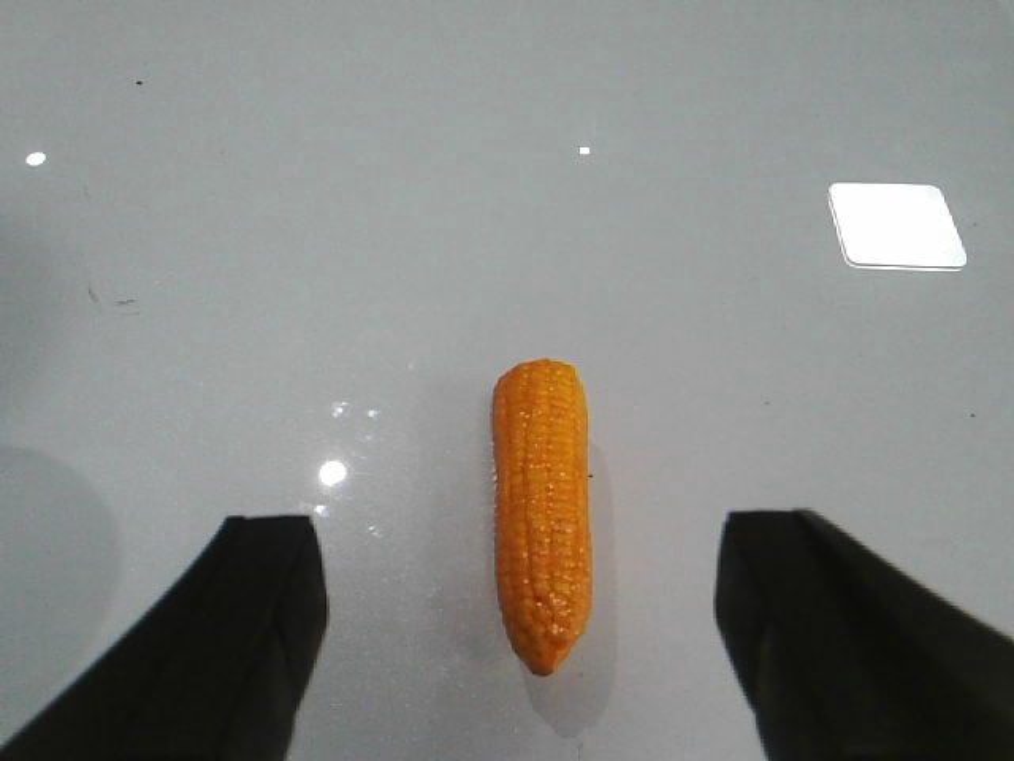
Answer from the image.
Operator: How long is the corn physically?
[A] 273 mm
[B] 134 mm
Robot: B
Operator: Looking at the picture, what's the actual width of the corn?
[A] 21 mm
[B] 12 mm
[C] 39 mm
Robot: C
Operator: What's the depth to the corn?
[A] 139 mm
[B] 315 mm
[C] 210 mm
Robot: B
